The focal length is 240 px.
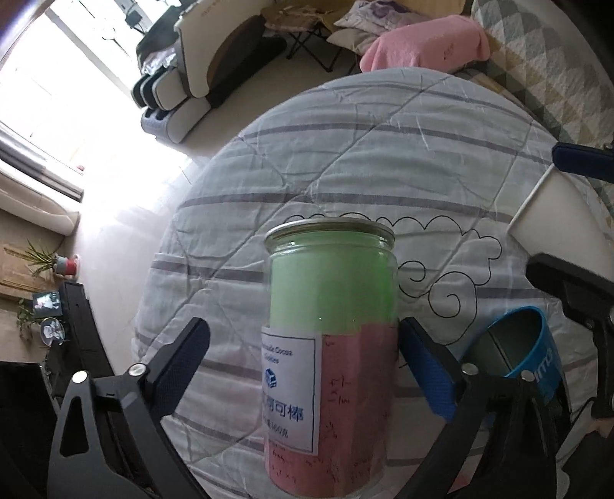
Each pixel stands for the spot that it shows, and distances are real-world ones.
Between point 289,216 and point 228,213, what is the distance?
0.050 metres

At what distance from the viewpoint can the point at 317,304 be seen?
0.086 m

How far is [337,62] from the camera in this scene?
3.737 feet

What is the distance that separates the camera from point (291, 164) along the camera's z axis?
0.174 metres

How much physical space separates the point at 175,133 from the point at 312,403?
1.552 metres

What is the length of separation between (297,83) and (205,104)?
0.587 m

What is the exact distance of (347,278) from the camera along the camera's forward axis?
0.088 m

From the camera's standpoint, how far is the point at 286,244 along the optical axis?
9.8 centimetres

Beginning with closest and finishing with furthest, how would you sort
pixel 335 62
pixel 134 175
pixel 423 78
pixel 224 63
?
pixel 423 78 < pixel 224 63 < pixel 335 62 < pixel 134 175

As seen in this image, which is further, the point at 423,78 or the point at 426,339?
the point at 423,78

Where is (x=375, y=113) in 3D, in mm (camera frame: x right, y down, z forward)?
(63, -120, 170)

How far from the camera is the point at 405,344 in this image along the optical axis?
99 millimetres

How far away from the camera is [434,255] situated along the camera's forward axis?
13.7 centimetres

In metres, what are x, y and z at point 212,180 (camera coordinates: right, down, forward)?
(-0.078, -0.062, 0.188)

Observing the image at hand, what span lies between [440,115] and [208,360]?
27.7 cm

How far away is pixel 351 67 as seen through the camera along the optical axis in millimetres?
1105

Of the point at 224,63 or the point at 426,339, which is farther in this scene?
the point at 224,63
